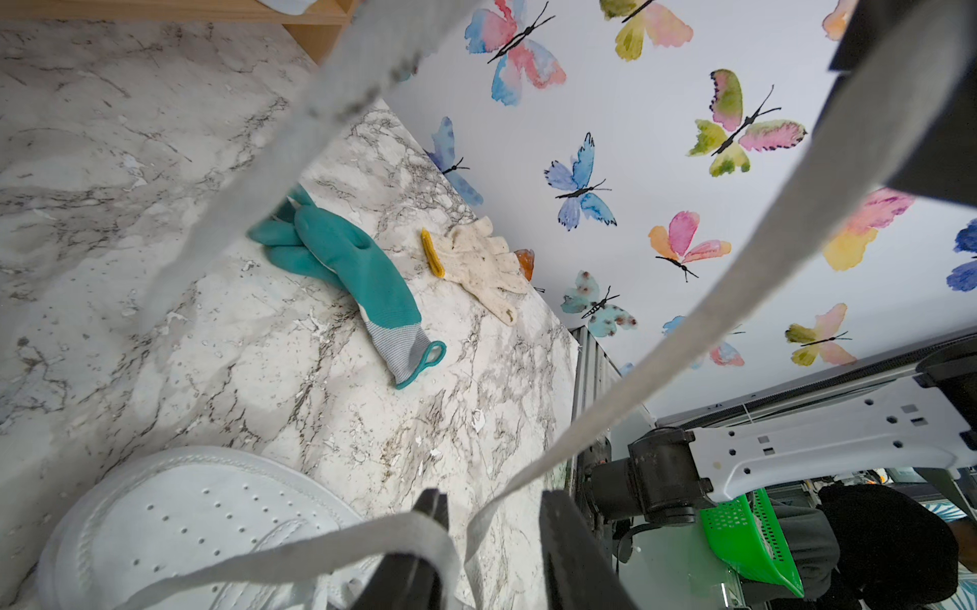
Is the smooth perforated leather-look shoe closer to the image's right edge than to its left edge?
no

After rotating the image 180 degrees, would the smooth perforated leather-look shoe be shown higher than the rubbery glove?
yes

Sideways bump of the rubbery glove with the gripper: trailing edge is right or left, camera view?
right

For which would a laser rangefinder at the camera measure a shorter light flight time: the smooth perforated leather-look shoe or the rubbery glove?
the smooth perforated leather-look shoe

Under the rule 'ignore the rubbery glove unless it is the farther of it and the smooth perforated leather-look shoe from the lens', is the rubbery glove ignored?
no

